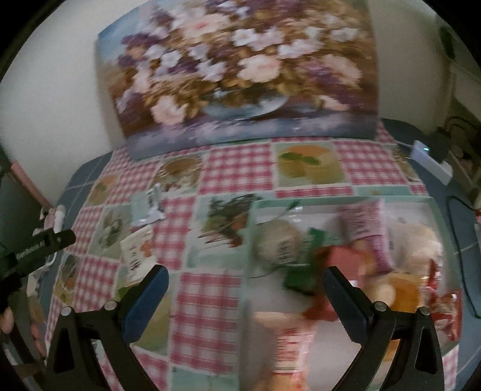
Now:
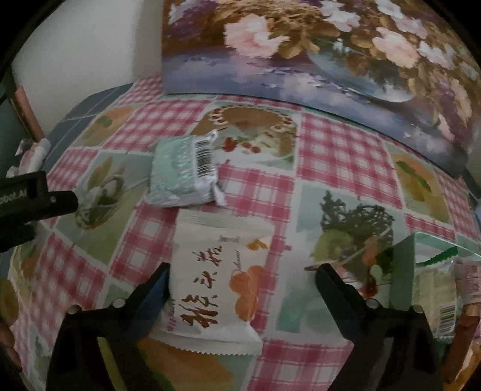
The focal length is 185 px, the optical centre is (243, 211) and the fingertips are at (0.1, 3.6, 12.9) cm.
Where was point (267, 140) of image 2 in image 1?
[185, 178]
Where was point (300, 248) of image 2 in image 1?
[196, 228]
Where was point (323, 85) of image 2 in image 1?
[219, 126]
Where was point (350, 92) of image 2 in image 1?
[238, 121]
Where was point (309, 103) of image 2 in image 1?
[216, 140]
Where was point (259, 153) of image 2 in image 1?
[180, 188]
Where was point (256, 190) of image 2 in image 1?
[178, 208]
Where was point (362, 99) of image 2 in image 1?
[248, 122]
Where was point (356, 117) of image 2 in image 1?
[250, 136]
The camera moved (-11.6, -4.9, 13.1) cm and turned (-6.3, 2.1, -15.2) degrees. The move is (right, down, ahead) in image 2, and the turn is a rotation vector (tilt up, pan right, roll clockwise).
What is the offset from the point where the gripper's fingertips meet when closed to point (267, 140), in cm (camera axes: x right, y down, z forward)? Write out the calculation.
Same point in image 1: (185, 178)
Lens distortion: too large to triangulate
Depth by eye ≈ 17.7 cm
Right of the camera ≈ 2.4 cm
Down from the camera ≈ -7.3 cm
From the fingertips = (right, down, depth) − fingertips = (2.4, -7.3, 17.7) − (0.1, 3.6, 12.9) = (2.3, -10.9, 4.8) cm
Between the fingers? no
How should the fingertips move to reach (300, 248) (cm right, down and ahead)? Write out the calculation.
Same point in image 1: (196, 228)
Lens distortion: small
Corrected for the turn = (196, 228) rotated by (6.3, -2.1, 15.2) degrees = (189, 194)
Disparity in x = 189 − 300 = -111 px
Pixels from centre = 189 − 243 = -54 px
Depth = (focal length × move right − pixels from centre × move ahead) ÷ disparity = (185 × (-11.6) − (-54) × 13.1) ÷ (-111) = (-2146 − (-707.4)) ÷ (-111) = -1438.6 ÷ (-111) = 13.0 cm
Right of the camera ≈ 4.2 cm
Down from the camera ≈ 2.7 cm
From the fingertips = (right, down, depth) − fingertips = (4.2, 2.7, 13.0) − (0.1, 3.6, 12.9) = (4.1, -0.9, 0.1) cm
Between the fingers? maybe
